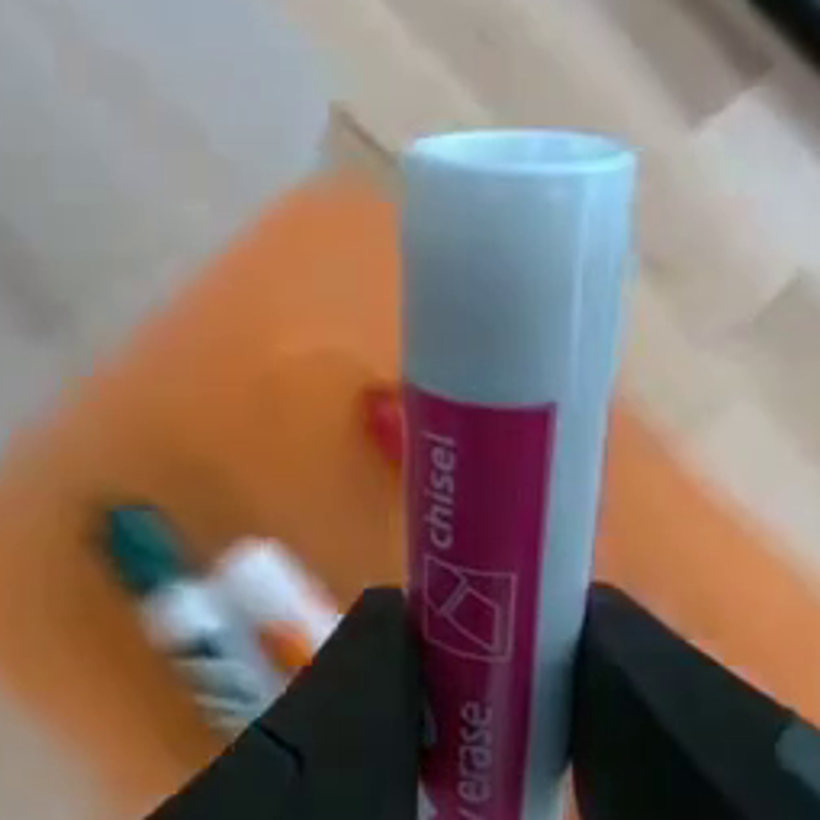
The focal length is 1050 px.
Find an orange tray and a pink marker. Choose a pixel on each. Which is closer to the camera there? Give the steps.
Orange tray: at (770, 651), depth ≈ 28.5 cm
Pink marker: at (496, 474), depth ≈ 8.2 cm
Compare the depths: 8.2 < 28.5
Closer: pink marker
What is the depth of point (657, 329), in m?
0.30
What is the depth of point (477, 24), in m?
0.32
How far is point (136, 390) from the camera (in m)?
0.28
